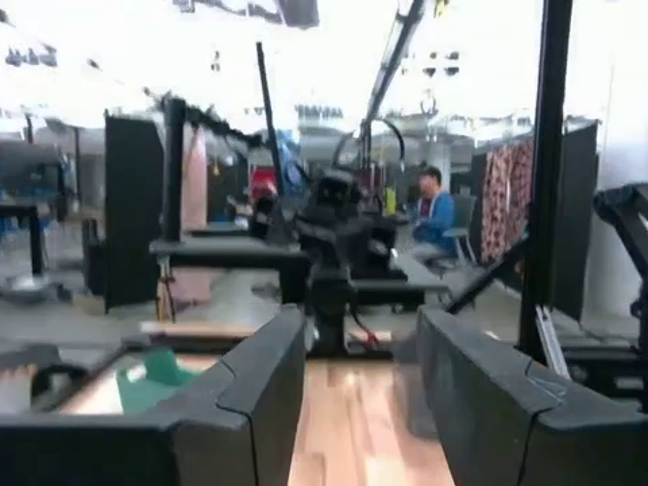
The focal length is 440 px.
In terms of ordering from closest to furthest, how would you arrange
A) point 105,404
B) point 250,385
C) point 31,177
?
point 250,385, point 105,404, point 31,177

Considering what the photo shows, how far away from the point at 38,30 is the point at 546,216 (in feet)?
18.027

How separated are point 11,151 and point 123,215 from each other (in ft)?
5.325

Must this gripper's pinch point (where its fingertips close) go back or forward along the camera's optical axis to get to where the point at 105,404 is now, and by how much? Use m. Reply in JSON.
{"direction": "forward", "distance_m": 0.484}

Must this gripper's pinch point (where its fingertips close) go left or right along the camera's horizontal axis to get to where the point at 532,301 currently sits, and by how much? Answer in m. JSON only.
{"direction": "right", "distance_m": 0.355}

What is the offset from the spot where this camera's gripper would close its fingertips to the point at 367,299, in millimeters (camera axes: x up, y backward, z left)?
(-128, -1043, -106)

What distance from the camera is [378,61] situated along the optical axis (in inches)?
194.49

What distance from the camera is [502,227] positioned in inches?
195.58

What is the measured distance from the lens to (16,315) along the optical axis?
12.529ft

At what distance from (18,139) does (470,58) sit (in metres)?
5.048

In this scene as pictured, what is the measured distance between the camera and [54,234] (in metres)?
5.228

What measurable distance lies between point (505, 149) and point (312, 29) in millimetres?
2538

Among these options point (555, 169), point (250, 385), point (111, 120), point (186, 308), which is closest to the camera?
point (250, 385)

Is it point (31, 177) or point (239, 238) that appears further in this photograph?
point (31, 177)

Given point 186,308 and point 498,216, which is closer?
point 186,308

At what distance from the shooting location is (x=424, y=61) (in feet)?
16.336

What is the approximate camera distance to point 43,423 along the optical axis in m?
0.035

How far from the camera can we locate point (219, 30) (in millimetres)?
4728

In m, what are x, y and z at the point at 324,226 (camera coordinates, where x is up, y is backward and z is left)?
(0.021, -0.554, -0.001)

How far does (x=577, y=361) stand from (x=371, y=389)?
0.388m

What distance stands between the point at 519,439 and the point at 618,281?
181.50 inches

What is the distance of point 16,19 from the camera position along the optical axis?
14.616 feet

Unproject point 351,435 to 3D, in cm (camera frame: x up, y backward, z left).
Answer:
(-23.9, -53.9, -3.4)

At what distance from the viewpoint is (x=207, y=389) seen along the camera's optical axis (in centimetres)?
6.5

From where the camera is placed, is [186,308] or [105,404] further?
[186,308]

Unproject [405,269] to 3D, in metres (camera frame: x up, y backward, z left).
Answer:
(-0.079, -1.311, -0.244)

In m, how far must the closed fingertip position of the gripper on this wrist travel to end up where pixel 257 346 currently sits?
0.036
